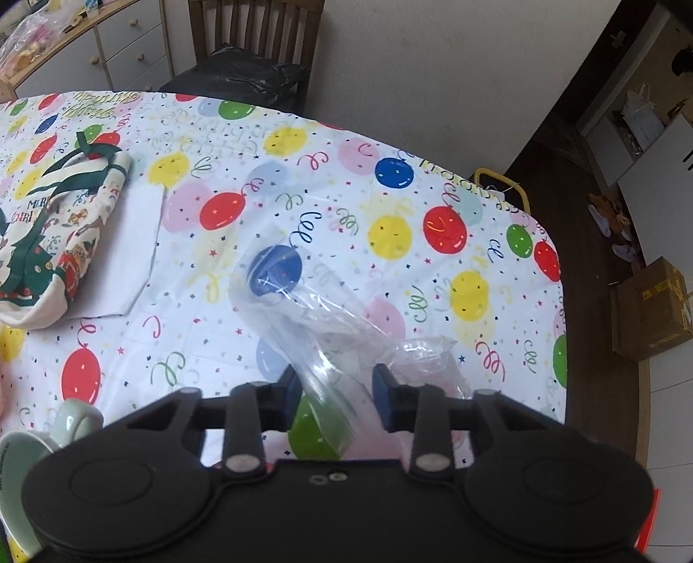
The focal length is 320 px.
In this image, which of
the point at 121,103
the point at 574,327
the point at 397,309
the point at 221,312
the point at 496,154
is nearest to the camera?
the point at 221,312

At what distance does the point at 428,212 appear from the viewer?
0.276 metres

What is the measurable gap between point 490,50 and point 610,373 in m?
1.438

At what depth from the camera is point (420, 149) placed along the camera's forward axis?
1.028 meters

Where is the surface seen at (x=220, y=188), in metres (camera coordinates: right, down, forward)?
(-0.102, -0.092, 0.253)

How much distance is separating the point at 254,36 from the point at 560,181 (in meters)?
1.822

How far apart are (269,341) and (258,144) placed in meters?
0.190

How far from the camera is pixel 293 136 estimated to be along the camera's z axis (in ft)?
0.943

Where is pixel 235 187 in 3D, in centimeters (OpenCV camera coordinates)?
(-8.9, -9.3, 25.5)

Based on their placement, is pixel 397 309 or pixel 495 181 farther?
pixel 495 181

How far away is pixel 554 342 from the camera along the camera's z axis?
248mm

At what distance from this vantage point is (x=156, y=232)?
0.228 m

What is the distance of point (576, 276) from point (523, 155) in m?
0.797

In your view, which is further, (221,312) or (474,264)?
(474,264)

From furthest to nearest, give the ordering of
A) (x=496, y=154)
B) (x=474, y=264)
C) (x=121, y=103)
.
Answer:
(x=496, y=154) → (x=121, y=103) → (x=474, y=264)

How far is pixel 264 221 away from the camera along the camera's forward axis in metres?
0.247

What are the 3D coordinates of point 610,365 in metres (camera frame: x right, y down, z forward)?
(1.293, 0.332, 1.109)

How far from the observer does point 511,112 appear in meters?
0.786

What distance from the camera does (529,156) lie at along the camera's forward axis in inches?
62.01

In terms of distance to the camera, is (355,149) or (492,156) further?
(492,156)

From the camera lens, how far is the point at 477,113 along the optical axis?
0.831 m

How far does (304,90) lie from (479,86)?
1.697 feet

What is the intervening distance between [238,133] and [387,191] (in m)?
0.159
